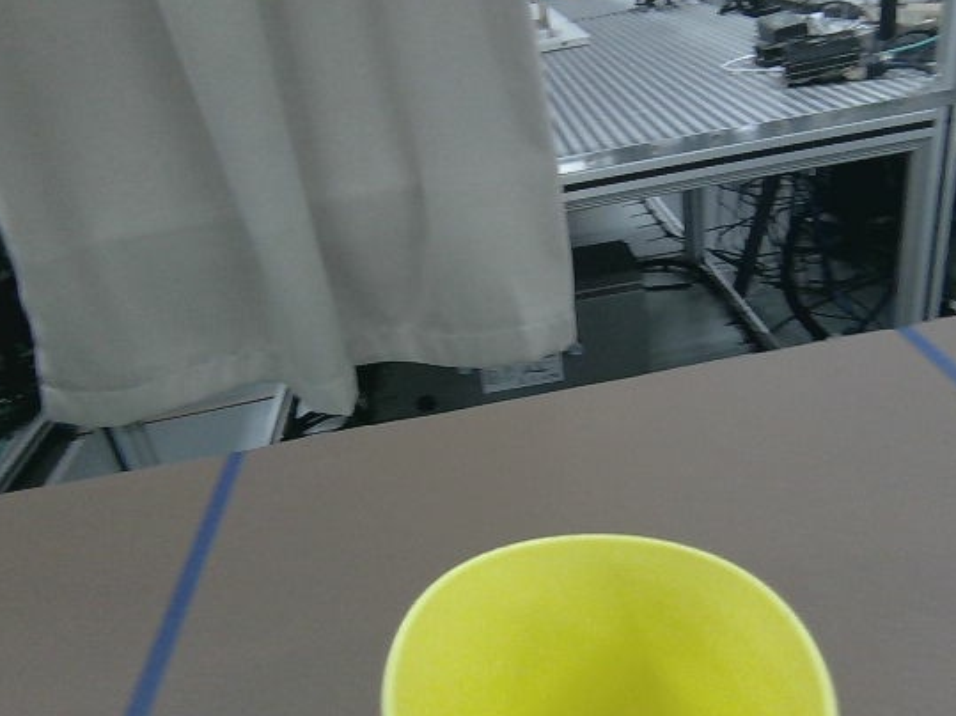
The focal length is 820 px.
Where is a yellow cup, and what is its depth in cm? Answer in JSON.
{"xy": [572, 654], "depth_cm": 16.8}
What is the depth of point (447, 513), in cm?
41.4
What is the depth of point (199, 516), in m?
0.444
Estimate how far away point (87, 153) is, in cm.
96.4
